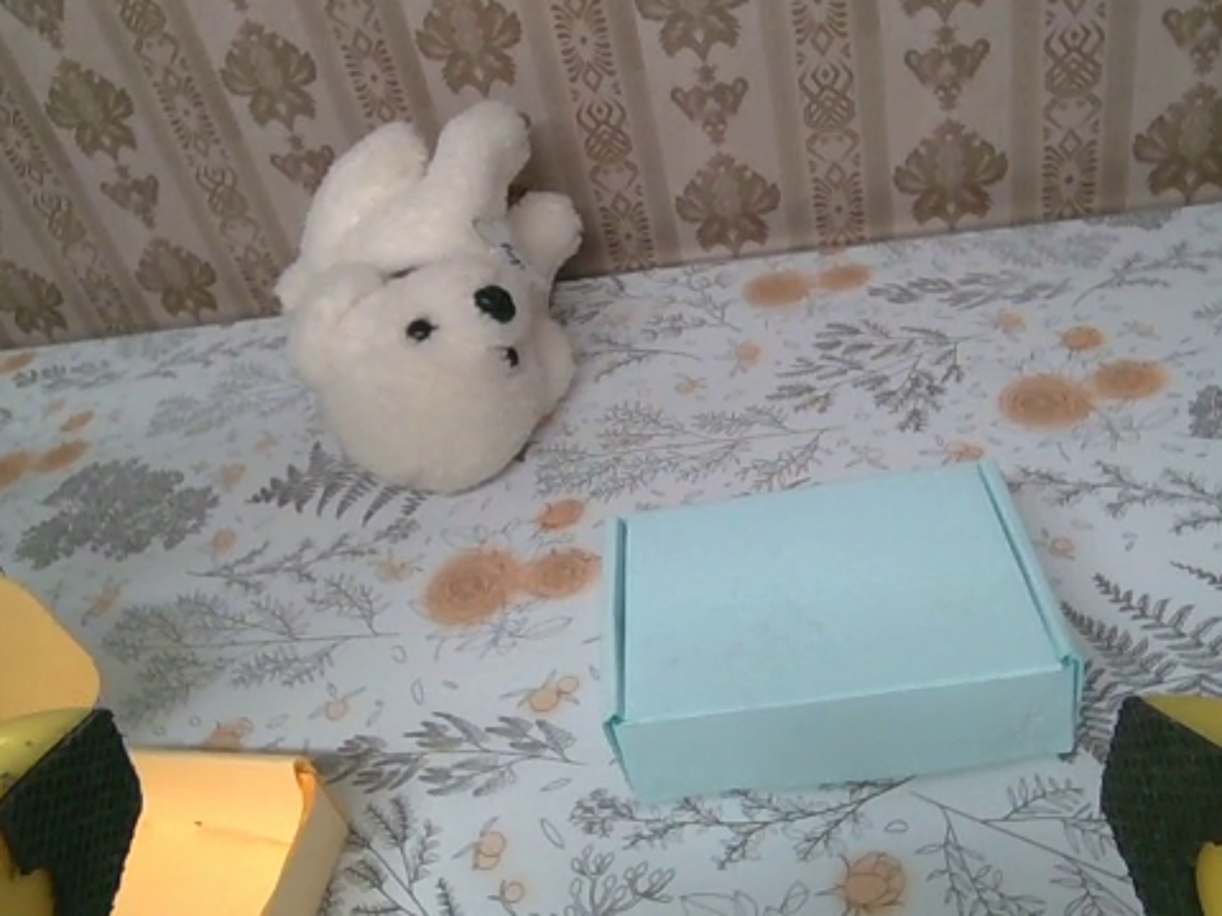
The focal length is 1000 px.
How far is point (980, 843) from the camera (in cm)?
31.2
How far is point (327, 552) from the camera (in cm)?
49.5
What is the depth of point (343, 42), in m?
0.633
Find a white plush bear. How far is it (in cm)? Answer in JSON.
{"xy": [424, 307], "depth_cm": 47.9}
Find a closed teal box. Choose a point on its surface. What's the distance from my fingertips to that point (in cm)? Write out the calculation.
Where the fingertips would meet: pixel (622, 749), depth ≈ 9.3 cm
Closed teal box: pixel (832, 613), depth ≈ 34.3 cm
Forward = object depth - fingertip depth = 34.3 - 9.3 = 25.0 cm
Right of the fingertips ≈ 7.6 cm
Down from the fingertips ≈ 4.8 cm
Straight-line distance = √(forward² + right² + down²) = √(25.0² + 7.6² + 4.8²) = 26.6 cm
